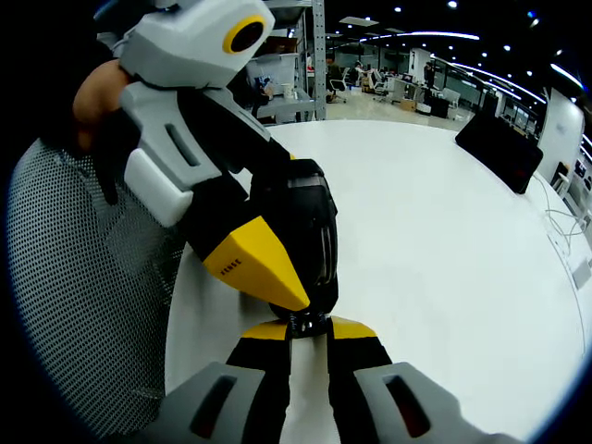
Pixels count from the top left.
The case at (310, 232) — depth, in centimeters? Approximately 9.5 cm
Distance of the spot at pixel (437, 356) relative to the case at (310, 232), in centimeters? Approximately 13.1 cm
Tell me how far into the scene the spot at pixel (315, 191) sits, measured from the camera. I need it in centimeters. Approximately 9.9 cm
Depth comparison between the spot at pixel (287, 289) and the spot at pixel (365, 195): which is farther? The spot at pixel (365, 195)
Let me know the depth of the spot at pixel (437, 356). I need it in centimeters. Approximately 9.5 cm
